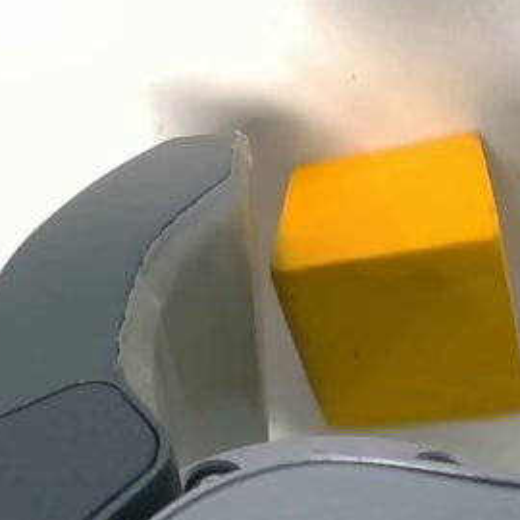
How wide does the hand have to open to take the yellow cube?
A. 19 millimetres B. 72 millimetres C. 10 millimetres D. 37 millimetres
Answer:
D
